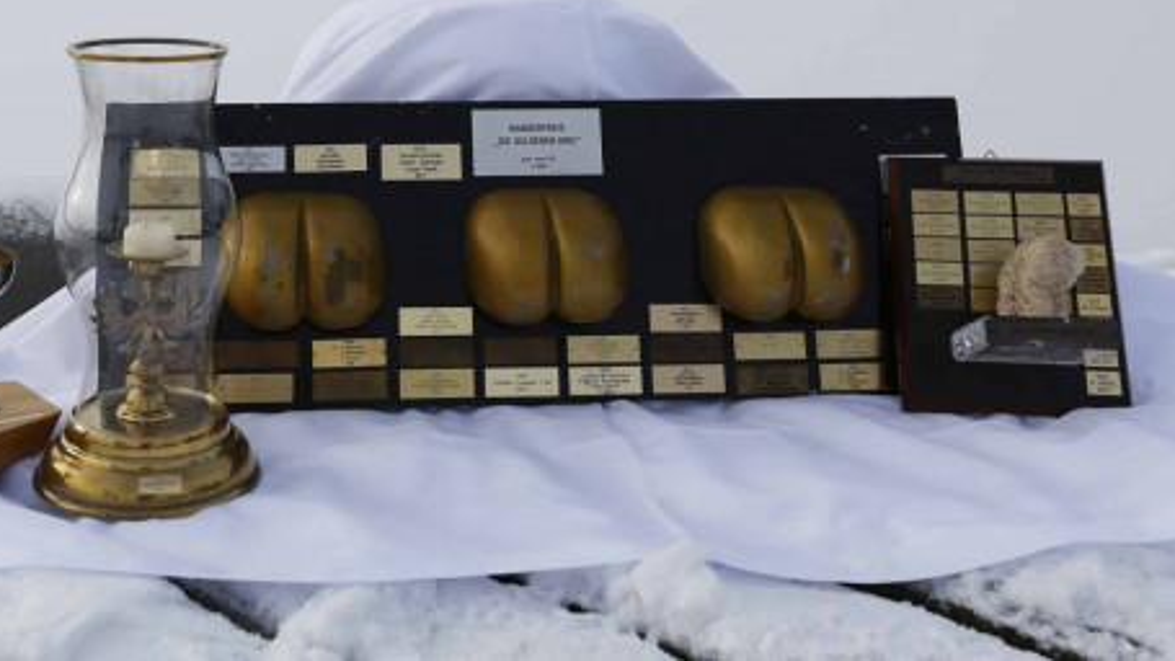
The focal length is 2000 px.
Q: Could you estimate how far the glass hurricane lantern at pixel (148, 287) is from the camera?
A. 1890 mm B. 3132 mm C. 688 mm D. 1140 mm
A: A
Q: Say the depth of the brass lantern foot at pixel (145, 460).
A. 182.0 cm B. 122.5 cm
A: A
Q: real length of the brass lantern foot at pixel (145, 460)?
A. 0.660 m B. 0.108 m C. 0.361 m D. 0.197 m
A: D
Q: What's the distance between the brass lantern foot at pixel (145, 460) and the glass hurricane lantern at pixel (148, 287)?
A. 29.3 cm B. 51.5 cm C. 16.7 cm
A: C
